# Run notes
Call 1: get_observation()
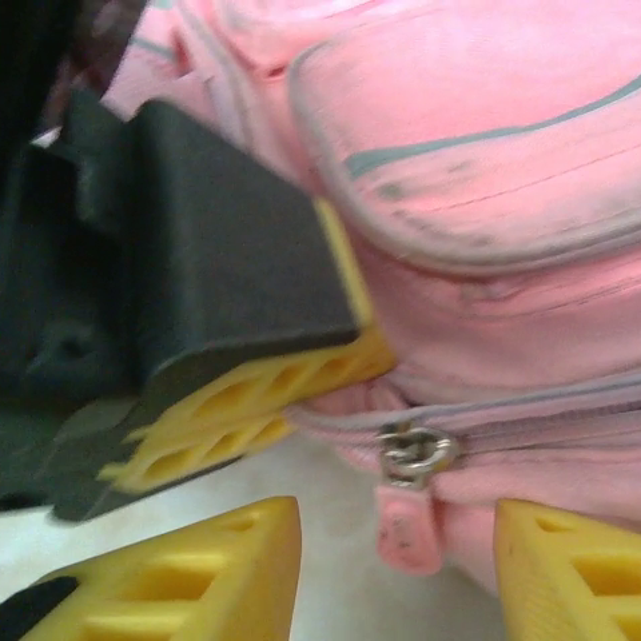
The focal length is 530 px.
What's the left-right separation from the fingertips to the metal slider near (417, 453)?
Right by 0.4 centimeters.
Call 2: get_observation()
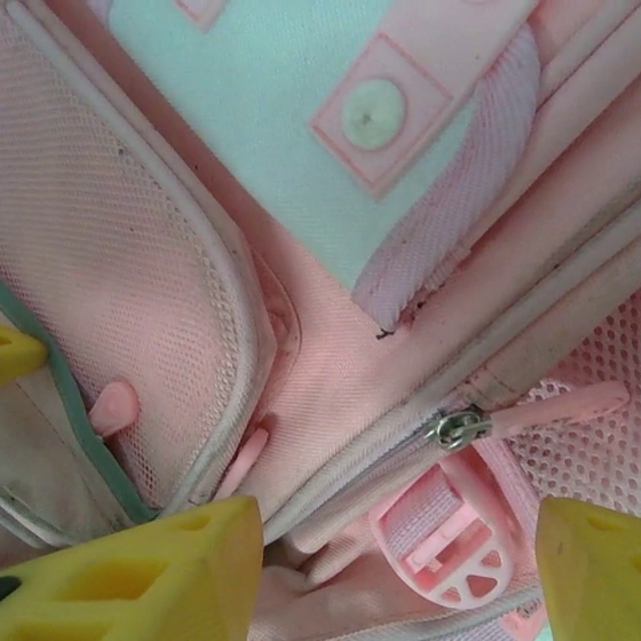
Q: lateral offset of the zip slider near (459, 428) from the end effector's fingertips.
Right by 1.3 centimeters.
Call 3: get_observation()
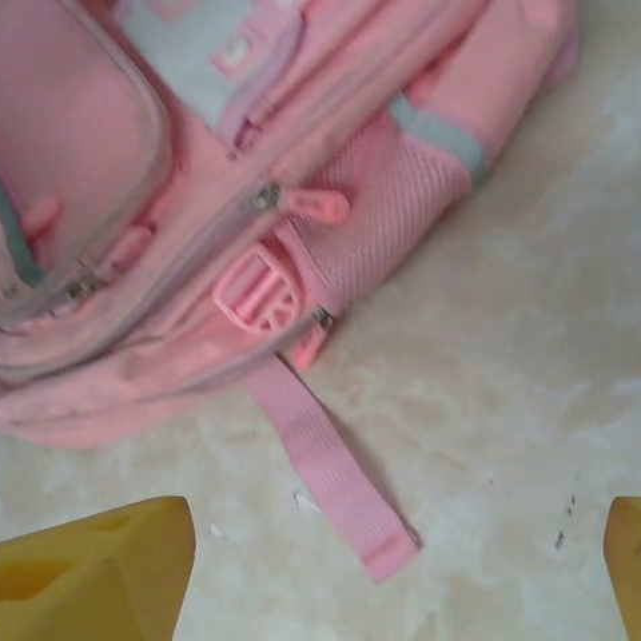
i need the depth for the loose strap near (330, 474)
About 24.2 centimeters.
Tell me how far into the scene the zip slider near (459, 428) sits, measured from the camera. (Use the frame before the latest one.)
About 11.3 centimeters.
